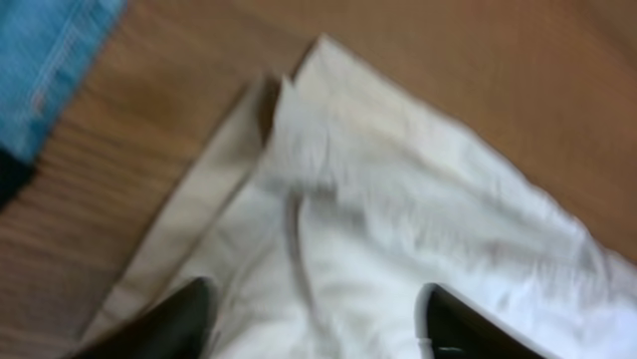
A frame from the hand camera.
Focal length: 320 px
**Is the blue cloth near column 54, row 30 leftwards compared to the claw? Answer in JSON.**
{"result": true}

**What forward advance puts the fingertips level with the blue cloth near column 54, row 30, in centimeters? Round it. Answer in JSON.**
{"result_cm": 10}

